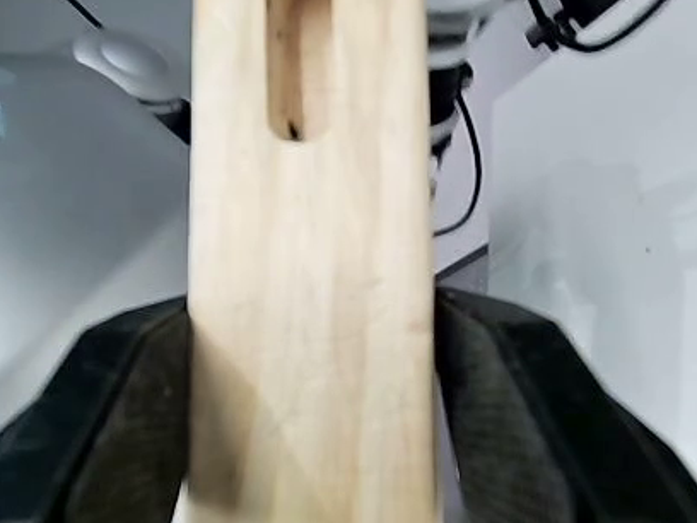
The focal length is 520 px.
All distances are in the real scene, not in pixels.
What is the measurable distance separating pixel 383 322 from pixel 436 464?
0.024 meters

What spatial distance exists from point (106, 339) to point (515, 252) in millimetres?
411

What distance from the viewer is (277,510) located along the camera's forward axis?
8.0 centimetres

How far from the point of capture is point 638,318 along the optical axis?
11.96 inches

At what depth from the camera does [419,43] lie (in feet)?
0.303

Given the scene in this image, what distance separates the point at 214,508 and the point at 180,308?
3.3 cm

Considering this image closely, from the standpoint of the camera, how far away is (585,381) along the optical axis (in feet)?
0.209

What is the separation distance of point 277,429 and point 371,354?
0.064 feet

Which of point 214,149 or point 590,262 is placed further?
point 590,262

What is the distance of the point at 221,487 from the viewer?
3.18 inches

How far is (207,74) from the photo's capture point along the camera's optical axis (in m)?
0.092

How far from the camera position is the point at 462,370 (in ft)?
0.259

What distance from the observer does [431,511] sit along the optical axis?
3.16 inches

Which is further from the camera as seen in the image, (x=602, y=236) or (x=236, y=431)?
(x=602, y=236)

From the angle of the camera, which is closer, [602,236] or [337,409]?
[337,409]

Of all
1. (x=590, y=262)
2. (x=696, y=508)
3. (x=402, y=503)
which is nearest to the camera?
(x=696, y=508)

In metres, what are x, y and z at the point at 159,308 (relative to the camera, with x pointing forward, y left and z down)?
(0.083, 0.031, 0.008)

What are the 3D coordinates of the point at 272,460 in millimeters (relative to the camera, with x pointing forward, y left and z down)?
(81, 12, 32)

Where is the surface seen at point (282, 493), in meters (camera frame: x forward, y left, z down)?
(0.080, 0.010, 0.037)

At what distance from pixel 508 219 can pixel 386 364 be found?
43.3 cm

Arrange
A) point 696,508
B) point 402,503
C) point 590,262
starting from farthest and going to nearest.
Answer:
point 590,262, point 402,503, point 696,508

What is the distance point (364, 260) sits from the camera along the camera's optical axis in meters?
0.086

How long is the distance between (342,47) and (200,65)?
25 mm
